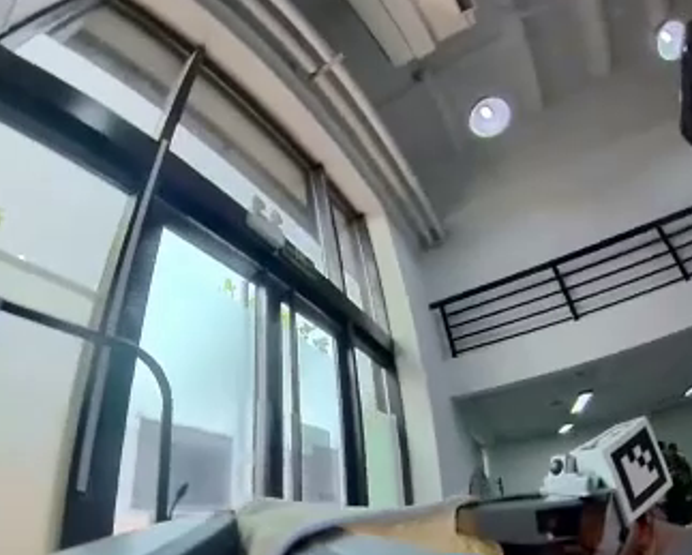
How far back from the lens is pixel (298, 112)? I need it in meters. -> 3.16
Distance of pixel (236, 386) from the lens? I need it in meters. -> 1.25
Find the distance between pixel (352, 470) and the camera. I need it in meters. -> 1.77
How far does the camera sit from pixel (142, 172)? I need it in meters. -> 1.21
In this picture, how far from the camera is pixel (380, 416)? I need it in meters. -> 2.54
